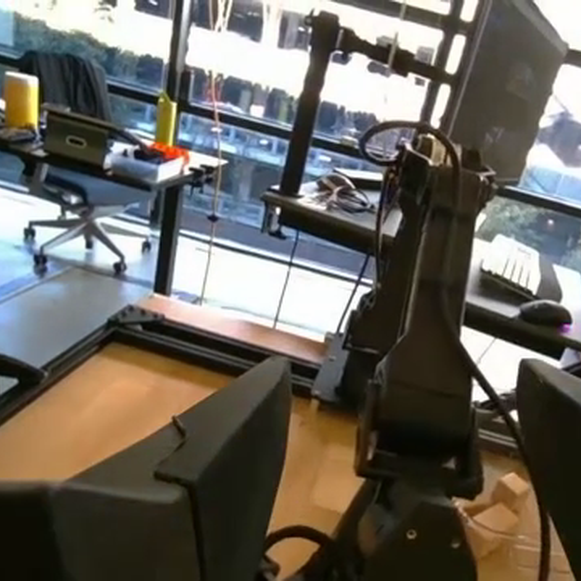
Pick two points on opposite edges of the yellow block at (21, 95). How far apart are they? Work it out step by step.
True size ≈ 20.5 cm
Opposite edges: (21, 73), (21, 126)
Apparent size = 126 − 73 = 53 px
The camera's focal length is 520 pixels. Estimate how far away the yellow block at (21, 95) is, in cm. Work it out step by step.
Depth = focal length × true size / apparent size = 520 × 20.5 / 53 = 201.1 cm
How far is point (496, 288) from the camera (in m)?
1.180
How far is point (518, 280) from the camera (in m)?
1.214
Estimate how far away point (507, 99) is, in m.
1.086
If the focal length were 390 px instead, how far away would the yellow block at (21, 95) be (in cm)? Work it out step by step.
Depth = focal length × true size / apparent size = 390 × 20.5 / 53 = 150.8 cm
